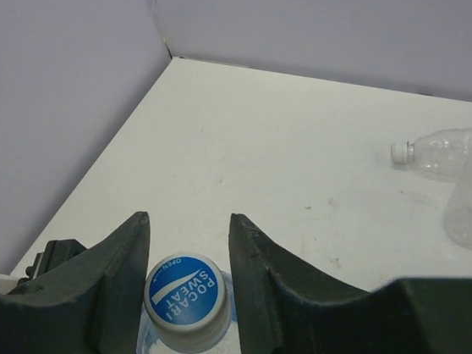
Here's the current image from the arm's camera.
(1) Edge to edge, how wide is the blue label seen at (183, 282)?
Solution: 2.4 cm
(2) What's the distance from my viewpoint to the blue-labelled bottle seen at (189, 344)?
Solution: 12.5 cm
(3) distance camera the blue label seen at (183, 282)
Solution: 13.2 cm
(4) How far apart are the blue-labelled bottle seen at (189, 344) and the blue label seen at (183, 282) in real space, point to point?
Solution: 2.1 cm
